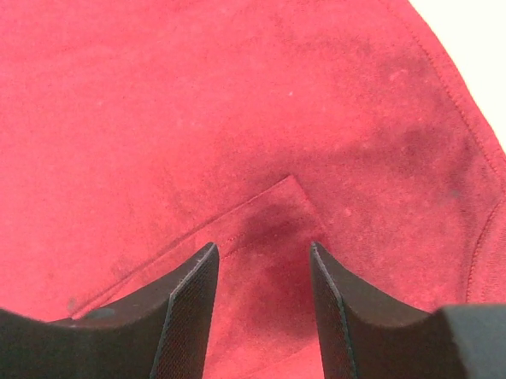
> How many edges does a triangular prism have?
Nine edges
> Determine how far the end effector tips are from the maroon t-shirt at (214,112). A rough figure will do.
Around 74 mm to the maroon t-shirt at (214,112).
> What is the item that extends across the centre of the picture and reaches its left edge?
It is a piece of red or pinkish-red fabric.
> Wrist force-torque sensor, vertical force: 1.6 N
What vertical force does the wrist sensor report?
1.6 N
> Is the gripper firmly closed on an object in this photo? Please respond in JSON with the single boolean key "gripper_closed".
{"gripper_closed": false}
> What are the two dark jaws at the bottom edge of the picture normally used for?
They are normally used for grasping and holding objects.
